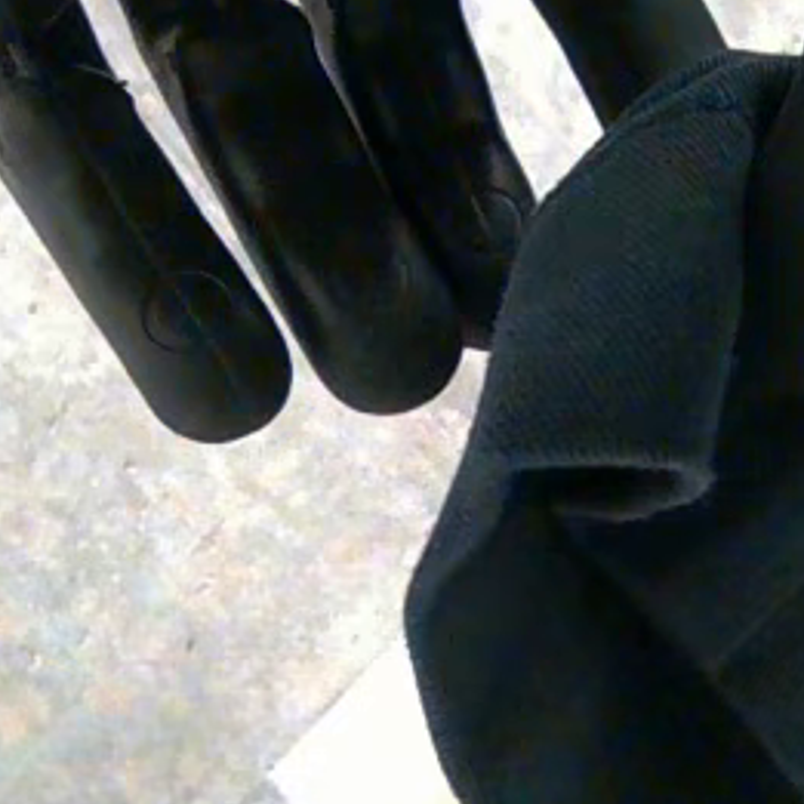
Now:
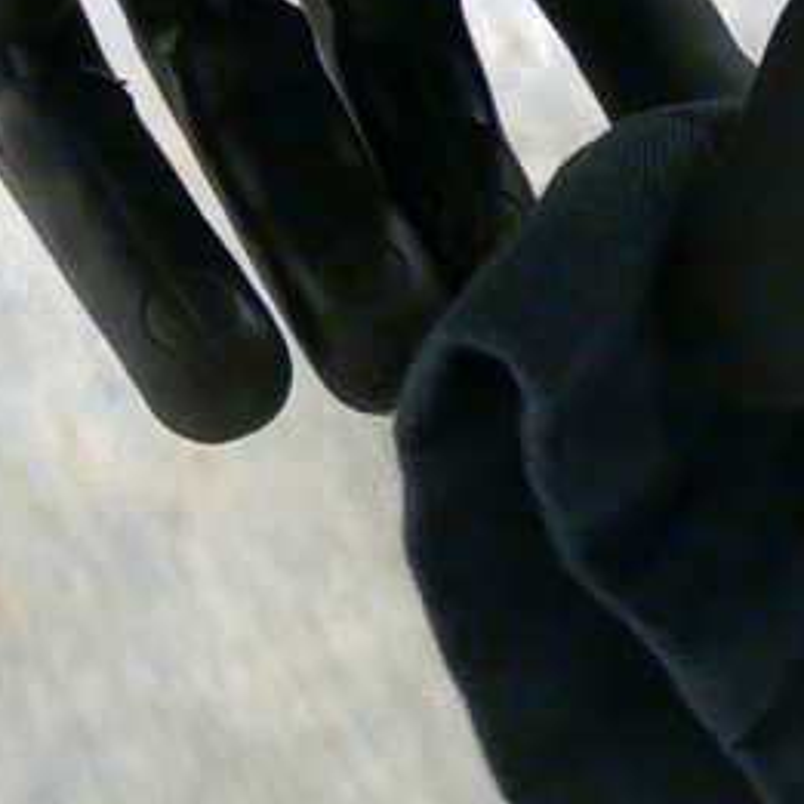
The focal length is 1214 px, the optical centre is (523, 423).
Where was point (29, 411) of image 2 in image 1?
out of view
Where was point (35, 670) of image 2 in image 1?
out of view
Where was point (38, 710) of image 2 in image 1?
out of view
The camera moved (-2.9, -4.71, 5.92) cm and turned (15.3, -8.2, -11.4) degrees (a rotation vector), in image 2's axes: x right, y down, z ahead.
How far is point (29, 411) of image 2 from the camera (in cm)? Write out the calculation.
Match in image 1: out of view, so can't triangulate
Depth by eye ~ 65.7 cm
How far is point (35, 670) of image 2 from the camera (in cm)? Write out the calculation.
Match in image 1: out of view, so can't triangulate
Depth by eye ~ 64.4 cm
